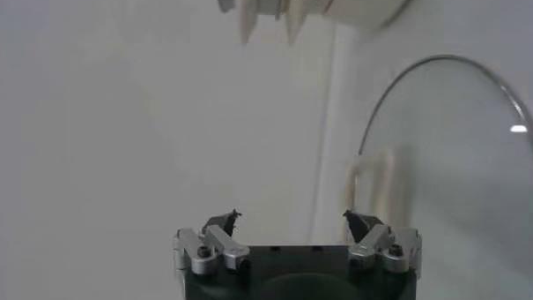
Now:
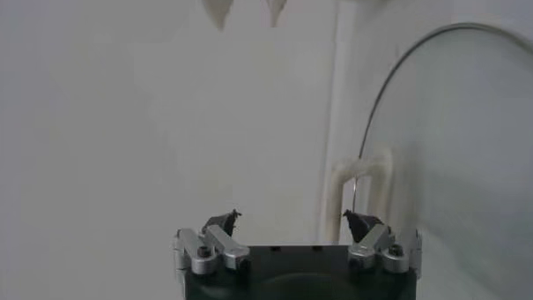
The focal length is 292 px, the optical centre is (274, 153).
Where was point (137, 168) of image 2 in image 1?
[147, 169]
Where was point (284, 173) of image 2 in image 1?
[283, 176]
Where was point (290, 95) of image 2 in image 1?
[290, 105]
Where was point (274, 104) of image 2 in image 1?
[276, 113]
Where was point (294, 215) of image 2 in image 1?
[291, 216]
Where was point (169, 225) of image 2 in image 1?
[175, 224]
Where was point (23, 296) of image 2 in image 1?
[28, 292]
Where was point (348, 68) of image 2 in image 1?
[345, 83]
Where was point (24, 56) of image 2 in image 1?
[42, 60]
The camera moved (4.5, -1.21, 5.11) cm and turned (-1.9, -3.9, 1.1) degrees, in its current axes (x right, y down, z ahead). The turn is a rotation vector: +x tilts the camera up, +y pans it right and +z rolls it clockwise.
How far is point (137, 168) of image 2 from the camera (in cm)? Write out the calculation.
Match in image 1: (147, 169)
Lens distortion: small
With the camera's turn undone = (147, 169) rotated by (1.9, 3.9, -1.1) degrees = (170, 161)
Shift in x = 170 − 137 = 33 px
Pixels from centre = 170 − 274 = -104 px
Depth = (focal length × move right − pixels from centre × move ahead) / shift = (292 × 4.5 − (-104) × 5.11) / 33 = (1314 − (-531.44)) / 33 = 1845.44 / 33 = 55.9 cm
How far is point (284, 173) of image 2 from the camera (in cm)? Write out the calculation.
Match in image 1: (283, 176)
Lens distortion: small
With the camera's turn undone = (283, 176) rotated by (1.9, 3.9, -1.1) degrees = (303, 166)
Shift in x = 303 − 284 = 19 px
Pixels from centre = 303 − 274 = 29 px
Depth = (focal length × move right − pixels from centre × move ahead) / shift = (292 × 4.5 − 29 × 5.11) / 19 = (1314 − 148.19) / 19 = 1165.81 / 19 = 61.4 cm
